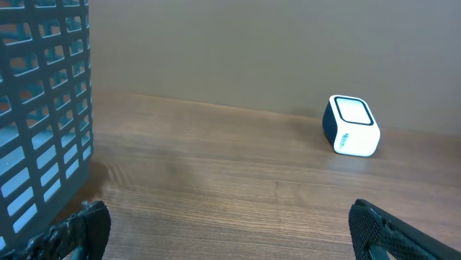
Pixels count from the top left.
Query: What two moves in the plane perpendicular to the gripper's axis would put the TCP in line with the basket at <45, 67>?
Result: Left by 16.5 cm, up by 3.2 cm
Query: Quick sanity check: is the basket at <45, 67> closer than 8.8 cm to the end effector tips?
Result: Nope
